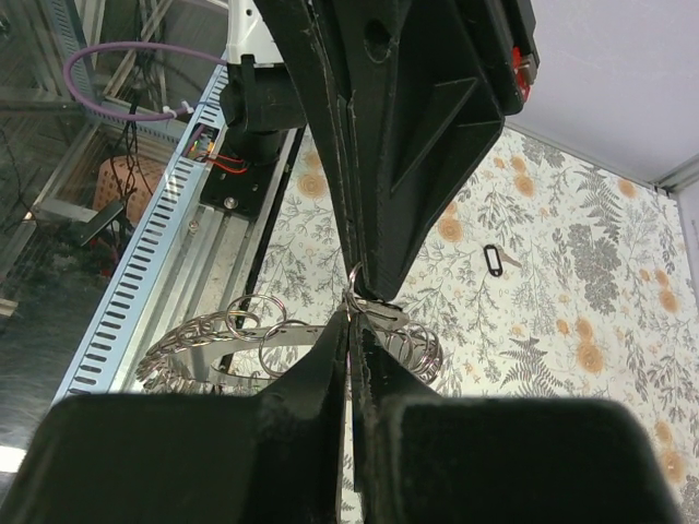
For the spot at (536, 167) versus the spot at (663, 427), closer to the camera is the spot at (663, 427).
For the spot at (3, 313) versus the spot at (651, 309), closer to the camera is the spot at (3, 313).
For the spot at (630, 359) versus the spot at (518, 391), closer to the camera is the spot at (518, 391).
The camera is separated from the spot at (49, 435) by 3 centimetres.
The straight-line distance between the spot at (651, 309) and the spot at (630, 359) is 11 centimetres.
